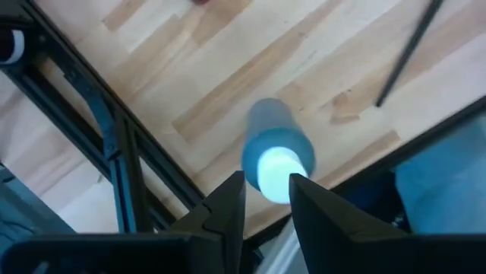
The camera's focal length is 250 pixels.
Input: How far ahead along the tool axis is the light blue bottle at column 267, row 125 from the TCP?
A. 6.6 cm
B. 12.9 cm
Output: A
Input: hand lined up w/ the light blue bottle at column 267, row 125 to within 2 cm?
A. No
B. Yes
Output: B
